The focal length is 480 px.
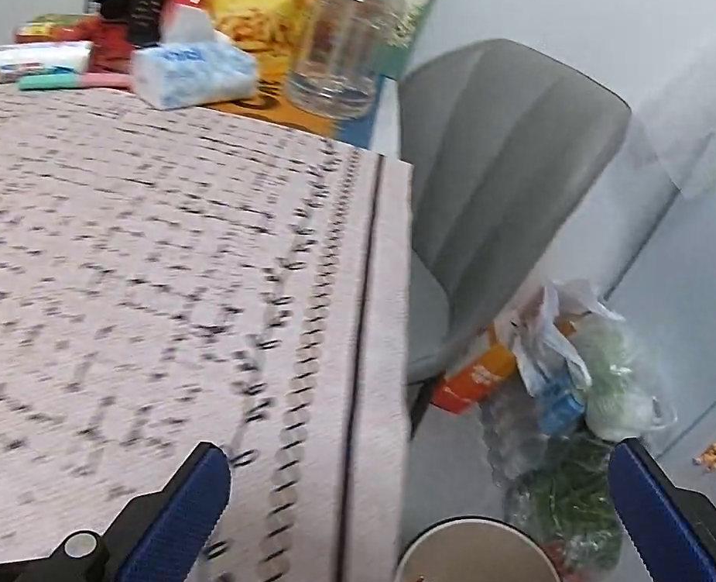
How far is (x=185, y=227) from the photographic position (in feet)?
1.09

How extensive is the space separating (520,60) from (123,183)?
747 millimetres

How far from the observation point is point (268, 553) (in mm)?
181

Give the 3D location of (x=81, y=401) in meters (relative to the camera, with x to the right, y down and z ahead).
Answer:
(-0.141, 0.053, 0.207)

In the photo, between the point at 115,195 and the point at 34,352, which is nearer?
the point at 34,352

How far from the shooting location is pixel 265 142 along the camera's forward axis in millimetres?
472

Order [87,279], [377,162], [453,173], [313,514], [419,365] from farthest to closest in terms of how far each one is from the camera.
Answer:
[453,173], [419,365], [377,162], [87,279], [313,514]

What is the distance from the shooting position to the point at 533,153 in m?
0.72

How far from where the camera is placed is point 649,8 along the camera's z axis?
73.5cm

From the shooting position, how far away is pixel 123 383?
0.732ft

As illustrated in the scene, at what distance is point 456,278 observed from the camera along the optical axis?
2.805ft

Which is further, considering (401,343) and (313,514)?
(401,343)

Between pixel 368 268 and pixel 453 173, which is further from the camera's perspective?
pixel 453 173

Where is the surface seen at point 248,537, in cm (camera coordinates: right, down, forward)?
(-5.0, 10.6, 18.4)

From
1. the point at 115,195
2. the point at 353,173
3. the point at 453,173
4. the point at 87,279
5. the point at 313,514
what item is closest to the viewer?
the point at 313,514

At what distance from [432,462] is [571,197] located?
754 millimetres

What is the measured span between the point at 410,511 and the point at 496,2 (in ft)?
3.61

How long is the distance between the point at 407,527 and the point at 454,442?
0.29 metres

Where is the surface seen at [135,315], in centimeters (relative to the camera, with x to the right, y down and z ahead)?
(-13.2, 1.3, 26.0)

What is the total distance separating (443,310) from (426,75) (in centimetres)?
46.5

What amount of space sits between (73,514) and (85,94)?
487mm

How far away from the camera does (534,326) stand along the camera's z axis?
104.1 cm

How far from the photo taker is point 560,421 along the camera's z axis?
0.93m
